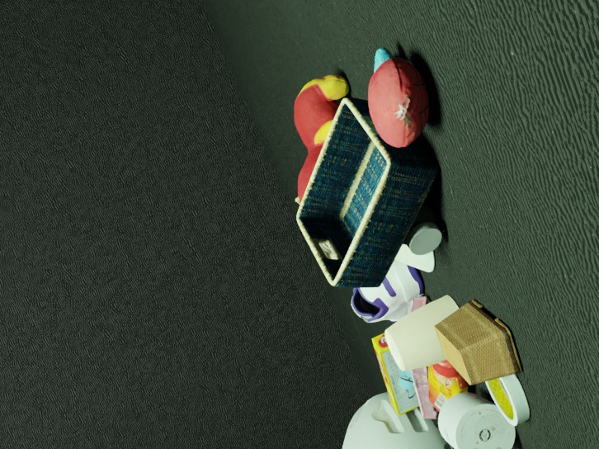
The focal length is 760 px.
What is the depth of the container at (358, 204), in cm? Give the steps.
Edges: (413, 147), (342, 288)
Physical span ≈ 19.1 cm
Apparent span = √((413 − 342)² + (288 − 147)²) = 158 px
Depth = focal length × physical span ÷ apparent span = 760 × 19.1 ÷ 158 = 91.9 cm
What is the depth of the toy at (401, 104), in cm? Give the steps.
Edges: (398, 56), (398, 148)
Physical span ≈ 9.5 cm
Apparent span = 148 − 56 = 92 px
Depth = focal length × physical span ÷ apparent span = 760 × 9.5 ÷ 92 = 78.5 cm
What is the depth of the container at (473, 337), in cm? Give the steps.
Edges: (467, 302), (494, 379)
Physical span ≈ 9.7 cm
Apparent span = √((494 − 467)² + (379 − 302)²) = 82 px
Depth = focal length × physical span ÷ apparent span = 760 × 9.7 ÷ 82 = 89.9 cm
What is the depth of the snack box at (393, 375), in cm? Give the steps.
Edges: (381, 333), (406, 413)
Physical span ≈ 15.9 cm
Apparent span = √((406 − 381)² + (413 − 333)²) = 84 px
Depth = focal length × physical span ÷ apparent span = 760 × 15.9 ÷ 84 = 143.9 cm
